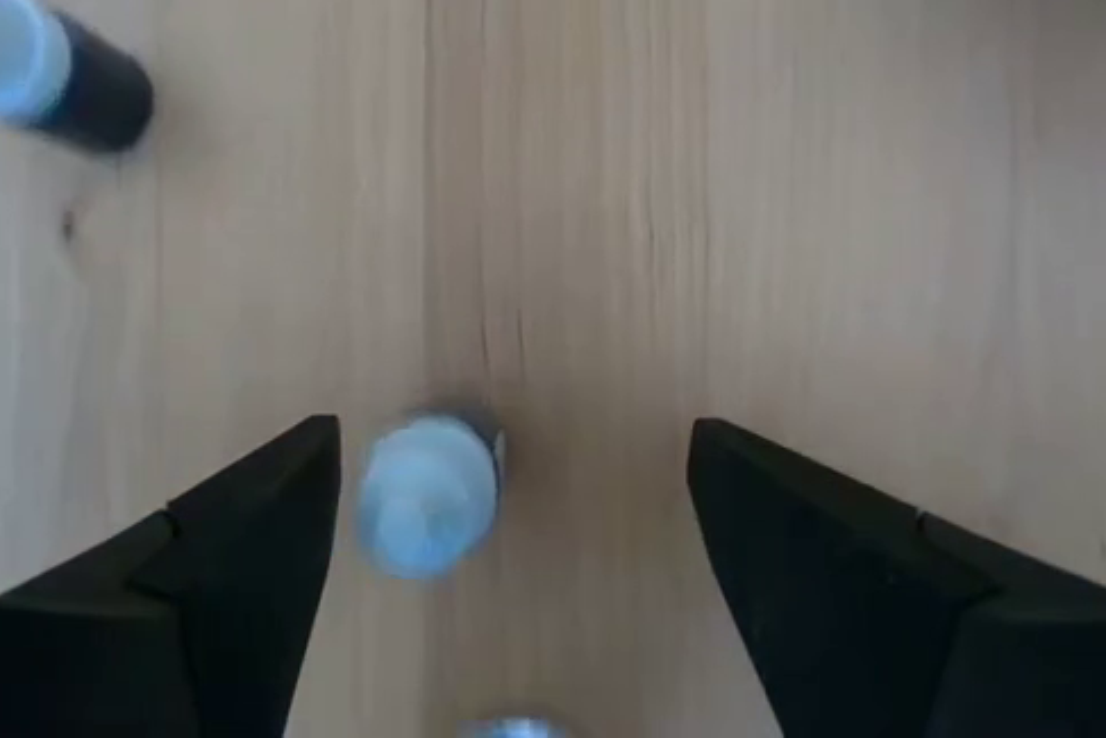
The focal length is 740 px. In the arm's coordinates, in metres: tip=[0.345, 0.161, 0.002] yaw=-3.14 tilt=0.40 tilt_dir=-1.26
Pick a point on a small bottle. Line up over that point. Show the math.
Small bottle: at (10, 57)
Going straight down, the gripper lands at: (526, 438)
Offset right in the picture ~ -0.068 m
Offset up in the picture ~ 0.054 m
Picture right, in the arm's axes = (cos(yaw), sin(yaw)) = (cos(-3.14), sin(-3.14)) = (-1.000, -0.002)
Picture up, in the arm's axes = (-sin(yaw), cos(yaw)) = (0.002, -1.000)
Move = offset right * picture right + offset up * picture up = -0.068 * (-1.000, -0.002) + 0.054 * (0.002, -1.000) = (0.068, -0.054) m
Target = tip + move = (0.345, 0.161) + (0.068, -0.054) = (0.413, 0.107) m
Length of the move = sqrt(0.068**2 + (-0.054)**2) = 0.087 m
Lined up to begin with (within 0.02 m)? 0.087 >= 0.02, so no
